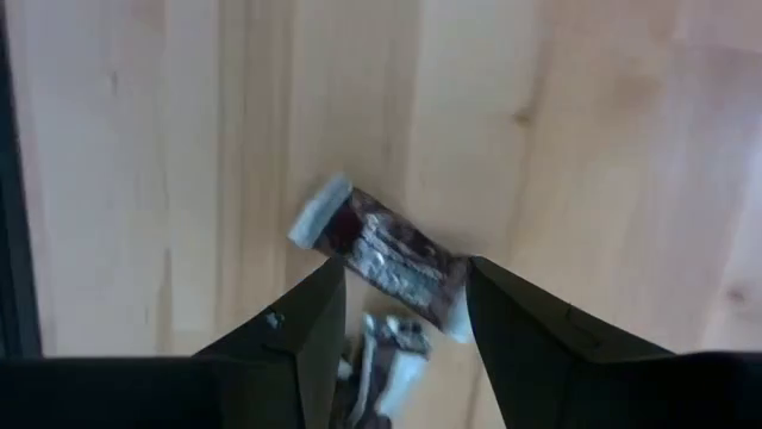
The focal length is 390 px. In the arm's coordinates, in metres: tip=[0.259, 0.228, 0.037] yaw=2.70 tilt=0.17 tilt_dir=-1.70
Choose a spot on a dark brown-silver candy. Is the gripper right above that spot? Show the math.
Dark brown-silver candy: at (383, 248)
Where the gripper would land: (414, 246)
Offset right in the picture ≈ -0.011 m
Offset up in the picture ≈ 0.000 m
Picture right, in the arm's axes = (cos(yaw), sin(yaw)) = (cos(2.70), sin(2.70)) = (-0.904, 0.427)
Picture up, in the arm's axes = (-sin(yaw), cos(yaw)) = (-0.427, -0.904)
Move = offset right · picture right + offset up · picture up = -0.011 · (-0.904, 0.427) + 0.000 · (-0.427, -0.904) = (0.010, -0.005) m
New position = tip + move = (0.259, 0.228) + (0.010, -0.005) = (0.269, 0.223) m
Distance to move = √(0.010² + (-0.005)²) = 0.011 m
Lined up (within 0.02 m)? 0.011 < 0.02, so yes
